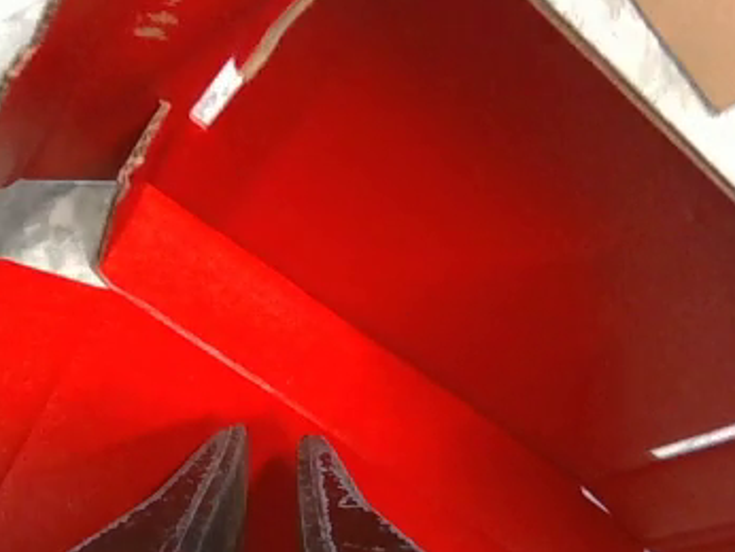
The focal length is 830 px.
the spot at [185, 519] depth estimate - 98 millimetres
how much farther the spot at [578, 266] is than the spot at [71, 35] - 40 millimetres
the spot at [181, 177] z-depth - 161 millimetres
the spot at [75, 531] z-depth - 127 millimetres
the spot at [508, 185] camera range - 136 millimetres
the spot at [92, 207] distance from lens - 157 millimetres
